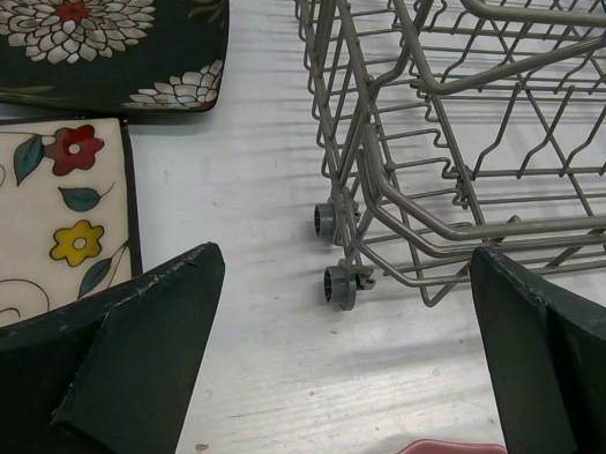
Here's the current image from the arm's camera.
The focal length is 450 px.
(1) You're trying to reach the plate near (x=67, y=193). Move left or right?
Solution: left
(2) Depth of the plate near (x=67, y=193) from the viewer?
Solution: 32.3 centimeters
